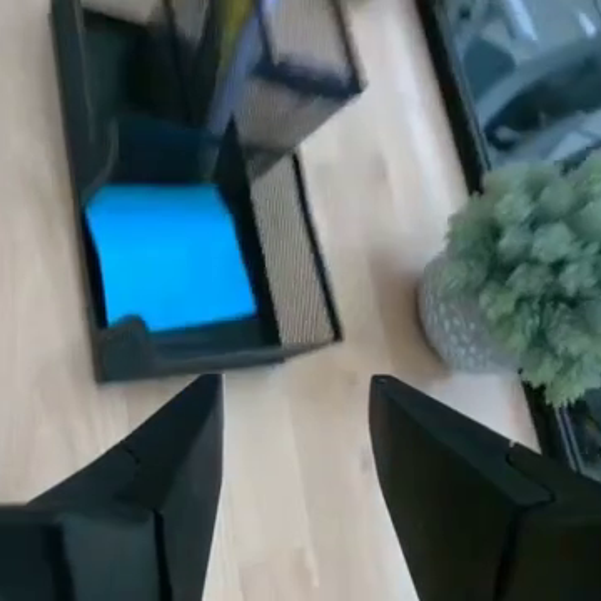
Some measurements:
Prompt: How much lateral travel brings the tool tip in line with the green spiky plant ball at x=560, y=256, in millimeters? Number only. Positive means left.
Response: -158

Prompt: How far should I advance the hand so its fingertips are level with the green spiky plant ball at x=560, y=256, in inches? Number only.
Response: 7.0

